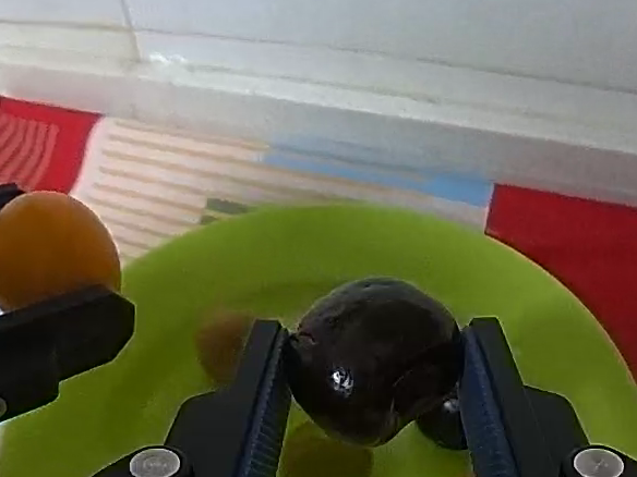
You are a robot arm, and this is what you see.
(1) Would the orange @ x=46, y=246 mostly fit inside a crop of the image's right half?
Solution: No
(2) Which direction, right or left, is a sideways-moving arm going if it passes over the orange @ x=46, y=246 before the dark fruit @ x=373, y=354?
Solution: Right
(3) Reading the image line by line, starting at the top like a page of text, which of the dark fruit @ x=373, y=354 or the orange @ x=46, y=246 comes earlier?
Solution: The orange
